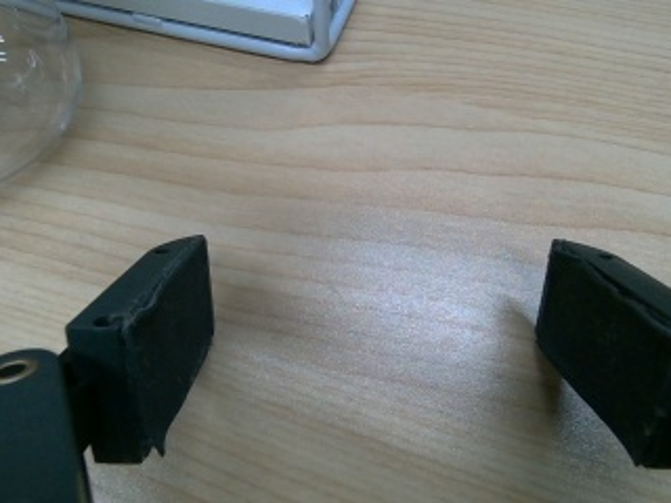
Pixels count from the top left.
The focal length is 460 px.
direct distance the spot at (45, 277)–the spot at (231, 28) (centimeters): 8.9
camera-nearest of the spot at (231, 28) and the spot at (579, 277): spot at (579, 277)
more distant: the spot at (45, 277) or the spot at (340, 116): spot at (340, 116)
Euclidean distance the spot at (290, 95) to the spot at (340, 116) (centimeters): 1.7
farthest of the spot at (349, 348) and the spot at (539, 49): spot at (539, 49)
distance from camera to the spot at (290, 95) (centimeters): 13.7
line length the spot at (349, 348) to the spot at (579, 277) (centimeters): 4.9
